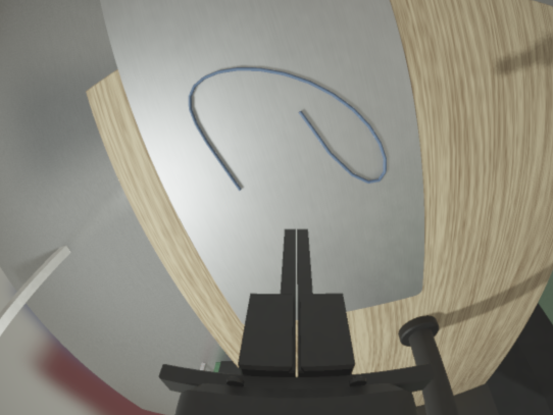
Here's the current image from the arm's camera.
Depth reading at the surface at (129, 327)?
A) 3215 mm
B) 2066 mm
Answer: B)
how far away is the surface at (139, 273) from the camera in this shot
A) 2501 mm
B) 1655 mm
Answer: B)
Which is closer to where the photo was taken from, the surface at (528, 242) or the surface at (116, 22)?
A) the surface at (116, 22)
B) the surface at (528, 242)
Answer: A)
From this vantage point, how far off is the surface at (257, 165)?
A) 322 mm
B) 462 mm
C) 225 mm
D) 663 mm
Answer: A)
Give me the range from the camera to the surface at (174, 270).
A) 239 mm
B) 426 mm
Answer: B)
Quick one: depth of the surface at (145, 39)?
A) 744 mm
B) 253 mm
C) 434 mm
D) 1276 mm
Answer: B)
